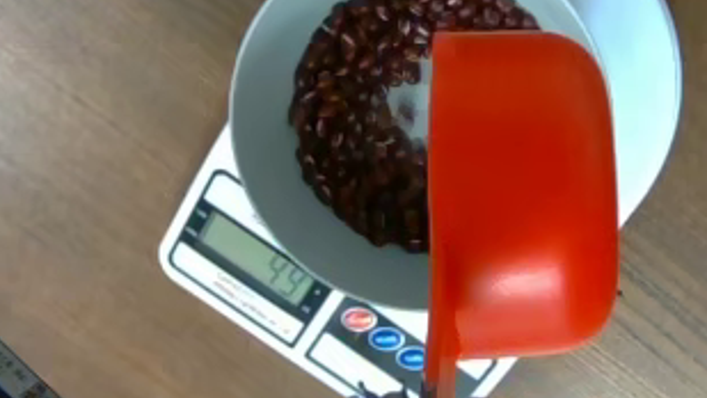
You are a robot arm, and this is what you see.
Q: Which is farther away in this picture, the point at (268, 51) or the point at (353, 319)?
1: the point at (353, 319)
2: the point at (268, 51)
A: 1
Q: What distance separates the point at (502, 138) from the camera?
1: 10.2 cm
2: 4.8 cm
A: 1
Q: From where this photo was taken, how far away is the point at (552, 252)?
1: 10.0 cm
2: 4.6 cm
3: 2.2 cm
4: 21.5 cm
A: 1
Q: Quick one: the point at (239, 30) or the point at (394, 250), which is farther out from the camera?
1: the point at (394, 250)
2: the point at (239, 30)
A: 2
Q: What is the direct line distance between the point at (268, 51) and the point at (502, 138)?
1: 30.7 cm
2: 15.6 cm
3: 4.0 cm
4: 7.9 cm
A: 2
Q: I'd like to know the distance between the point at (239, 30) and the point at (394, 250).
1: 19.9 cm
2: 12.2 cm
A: 2
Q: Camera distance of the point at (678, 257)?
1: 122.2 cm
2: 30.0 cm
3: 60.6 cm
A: 2
